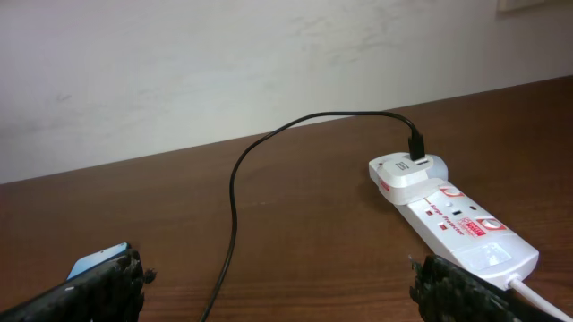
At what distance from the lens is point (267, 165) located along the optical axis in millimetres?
512

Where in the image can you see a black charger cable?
(232, 201)

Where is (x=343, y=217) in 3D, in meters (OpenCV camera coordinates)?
(0.073, 0.070, 0.356)

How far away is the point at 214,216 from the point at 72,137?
492 millimetres

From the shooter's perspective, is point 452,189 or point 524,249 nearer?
point 524,249

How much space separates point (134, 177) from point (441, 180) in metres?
0.56

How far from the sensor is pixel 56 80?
0.61m

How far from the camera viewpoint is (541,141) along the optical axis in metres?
0.39

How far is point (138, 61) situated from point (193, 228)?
378 millimetres

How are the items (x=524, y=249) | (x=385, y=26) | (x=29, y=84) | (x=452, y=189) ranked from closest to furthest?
(x=524, y=249) → (x=452, y=189) → (x=385, y=26) → (x=29, y=84)

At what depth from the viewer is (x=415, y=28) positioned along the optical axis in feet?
1.69

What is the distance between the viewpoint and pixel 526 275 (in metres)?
0.23

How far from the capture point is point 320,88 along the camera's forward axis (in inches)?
22.88

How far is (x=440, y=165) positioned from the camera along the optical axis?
1.013 ft

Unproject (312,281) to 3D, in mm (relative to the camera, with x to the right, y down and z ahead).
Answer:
(28, 120, 288)

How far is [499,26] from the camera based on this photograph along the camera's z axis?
0.50m

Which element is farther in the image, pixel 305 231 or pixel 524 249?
pixel 305 231

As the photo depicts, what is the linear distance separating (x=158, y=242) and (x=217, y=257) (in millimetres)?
104
